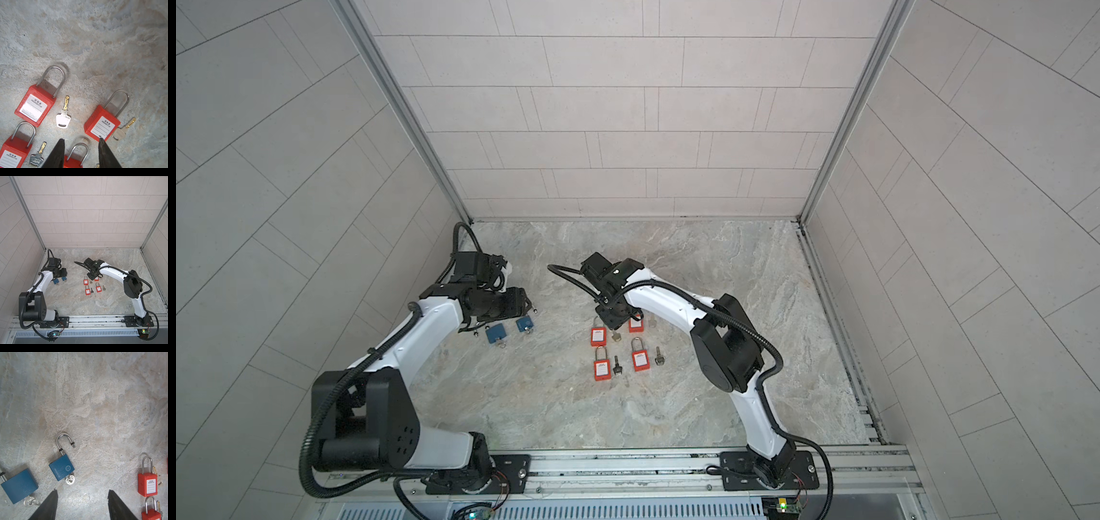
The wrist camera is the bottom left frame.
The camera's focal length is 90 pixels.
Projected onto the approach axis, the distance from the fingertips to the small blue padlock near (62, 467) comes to 76 mm.
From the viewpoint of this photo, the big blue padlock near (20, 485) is 158 mm away.
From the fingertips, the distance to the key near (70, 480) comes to 100 mm.
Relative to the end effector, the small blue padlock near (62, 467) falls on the left.
